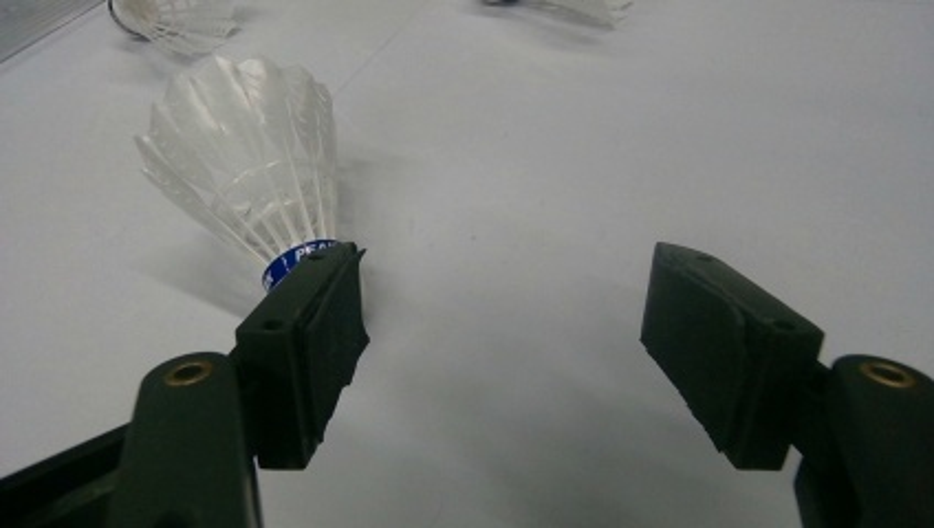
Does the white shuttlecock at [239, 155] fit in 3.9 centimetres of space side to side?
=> no
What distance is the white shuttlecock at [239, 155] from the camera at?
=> 134 millimetres
